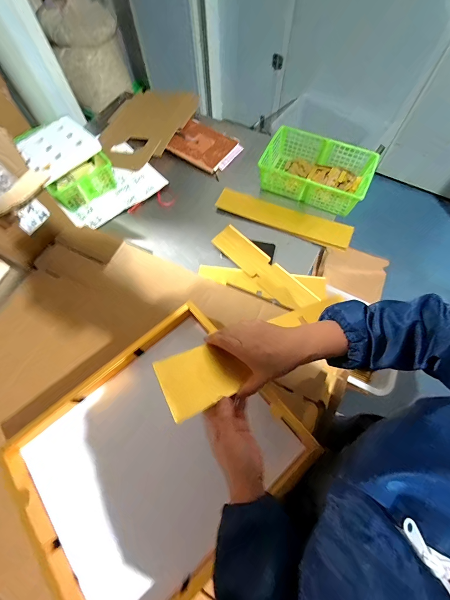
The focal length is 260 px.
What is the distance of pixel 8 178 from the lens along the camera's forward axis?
70.9 centimetres

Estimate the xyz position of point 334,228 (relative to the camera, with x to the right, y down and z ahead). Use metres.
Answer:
(0.344, -0.226, 0.826)

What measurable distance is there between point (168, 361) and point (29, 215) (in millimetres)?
619

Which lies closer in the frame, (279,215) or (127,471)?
(127,471)

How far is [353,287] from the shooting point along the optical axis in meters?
1.602

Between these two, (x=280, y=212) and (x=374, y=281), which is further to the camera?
(x=374, y=281)

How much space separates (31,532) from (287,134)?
3.822 ft

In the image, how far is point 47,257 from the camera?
740mm

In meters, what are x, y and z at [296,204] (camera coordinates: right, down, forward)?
(0.242, -0.323, 0.888)

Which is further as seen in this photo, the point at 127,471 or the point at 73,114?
the point at 73,114

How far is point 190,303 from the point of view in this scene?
0.579m

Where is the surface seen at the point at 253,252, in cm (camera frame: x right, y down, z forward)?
(8.5, -14.3, 78.6)

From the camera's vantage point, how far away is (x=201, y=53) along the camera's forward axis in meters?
1.594

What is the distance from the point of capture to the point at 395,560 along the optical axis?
0.595 ft

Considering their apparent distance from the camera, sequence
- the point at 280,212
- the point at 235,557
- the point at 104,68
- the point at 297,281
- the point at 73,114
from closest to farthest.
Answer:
the point at 235,557
the point at 297,281
the point at 280,212
the point at 73,114
the point at 104,68

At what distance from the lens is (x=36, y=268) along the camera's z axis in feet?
2.399

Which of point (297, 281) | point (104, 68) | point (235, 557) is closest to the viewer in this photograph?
point (235, 557)

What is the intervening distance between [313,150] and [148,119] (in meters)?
0.648

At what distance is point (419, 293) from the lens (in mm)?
1787

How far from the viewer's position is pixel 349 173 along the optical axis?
0.872 meters

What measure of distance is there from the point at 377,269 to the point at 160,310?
1.348 m

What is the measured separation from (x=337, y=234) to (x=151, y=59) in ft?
6.540

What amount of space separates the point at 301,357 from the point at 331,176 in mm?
788
